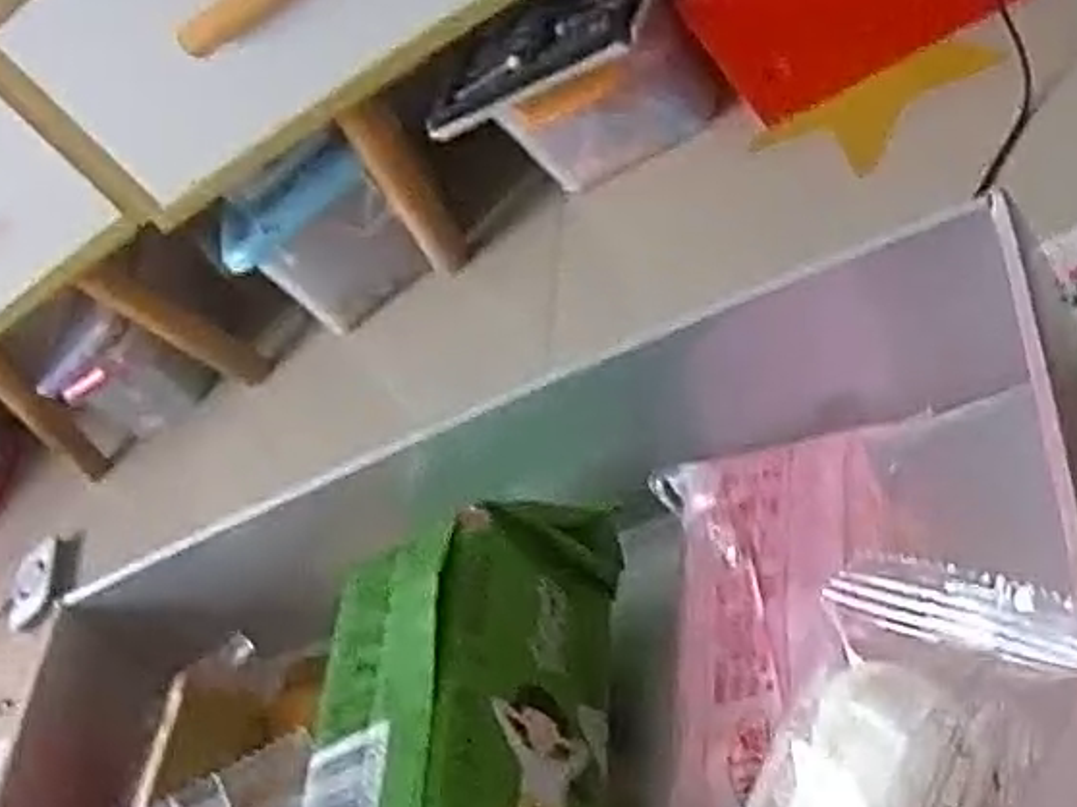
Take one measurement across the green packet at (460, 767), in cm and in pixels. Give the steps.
Actual size ≈ 5.1 cm
Endpoints: (313, 761), (602, 774)
Apparent size = √((602 - 313)² + (774 - 761)²) = 289 px
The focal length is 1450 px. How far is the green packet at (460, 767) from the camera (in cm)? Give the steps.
Distance from the camera = focal length · actual size / apparent size = 1450 · 5.1 / 289 = 25.6 cm
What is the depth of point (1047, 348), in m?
0.217
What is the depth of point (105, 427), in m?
1.255
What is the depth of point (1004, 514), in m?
0.256
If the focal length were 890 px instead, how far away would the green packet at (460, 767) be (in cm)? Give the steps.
Distance from the camera = focal length · actual size / apparent size = 890 · 5.1 / 289 = 15.7 cm
